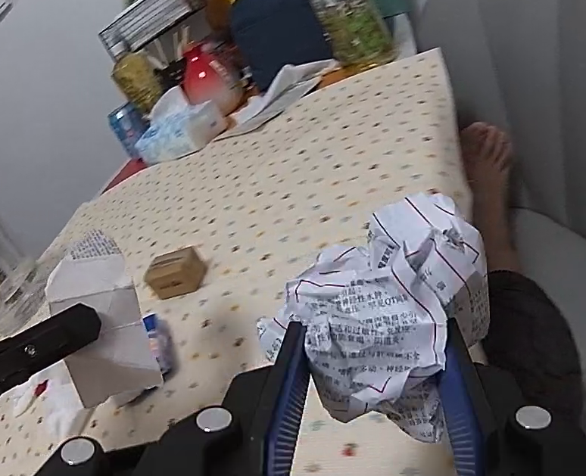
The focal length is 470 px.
- Need depth of pixel 166,265 from the camera.
- About 39.3 centimeters.
- How far does pixel 253,284 lie from the point of view of this shot?
- About 35.6 centimeters.
- How far is pixel 52,188 located from pixel 401,10?
- About 128.0 centimeters.
- Report the depth value at pixel 401,10.
- About 89.0 centimeters.
- distance from camera to pixel 468,142?
- About 60.5 centimeters.
